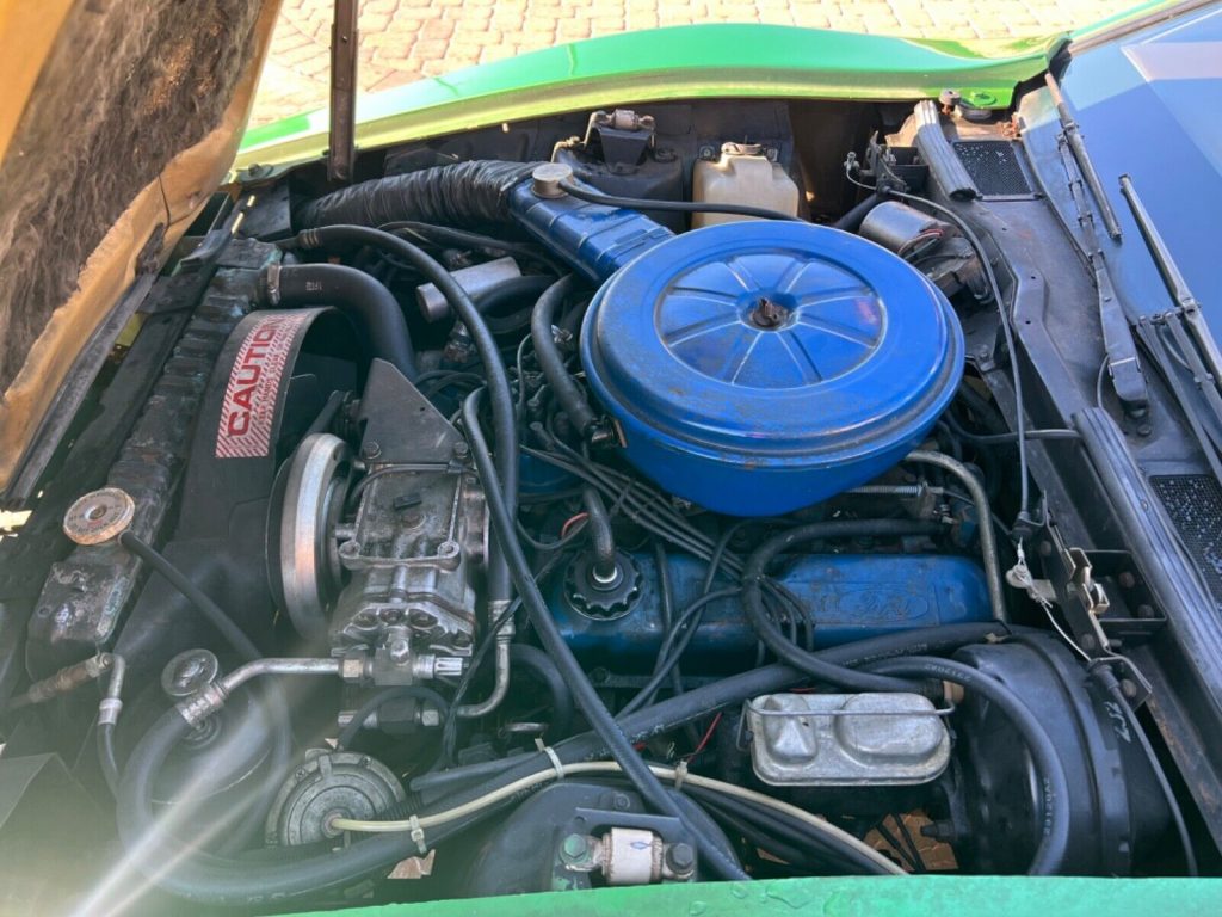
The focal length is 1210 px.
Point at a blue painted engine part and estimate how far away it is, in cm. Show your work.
Pixel: (754, 350)
Opposite edges: (516, 214), (937, 416)
Span in pixels = sqrt((937 - 516)^2 + (416 - 214)^2) = 467 px
True span ≈ 44.9 cm
Distance from the camera = focal length * true span / span in pixels = 1210 * 44.9 / 467 = 116.3 cm
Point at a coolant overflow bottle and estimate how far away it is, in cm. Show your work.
Pixel: (742, 184)
Opposite edges: (692, 185), (794, 183)
Span in pixels = sqrt((794 - 692)^2 + (185 - 183)^2) = 102 px
True span ≈ 13.0 cm
Distance from the camera = focal length * true span / span in pixels = 1210 * 13.0 / 102 = 154.2 cm
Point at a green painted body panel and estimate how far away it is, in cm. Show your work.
Pixel: (670, 79)
Opposite edges: (248, 134), (1061, 42)
Span in pixels = sqrt((1061 - 248)^2 + (134 - 42)^2) = 818 px
True span ≈ 115.7 cm
Distance from the camera = focal length * true span / span in pixels = 1210 * 115.7 / 818 = 171.1 cm
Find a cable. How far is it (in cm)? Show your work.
Pixel: (615, 770)
Opposite edges: (332, 819), (903, 873)
Span in pixels = sqrt((903 - 332)^2 + (873 - 819)^2) = 574 px
True span ≈ 50.9 cm
Distance from the camera = focal length * true span / span in pixels = 1210 * 50.9 / 574 = 107.3 cm
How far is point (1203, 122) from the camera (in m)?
1.384
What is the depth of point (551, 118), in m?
1.674
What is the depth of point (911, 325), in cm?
116.6
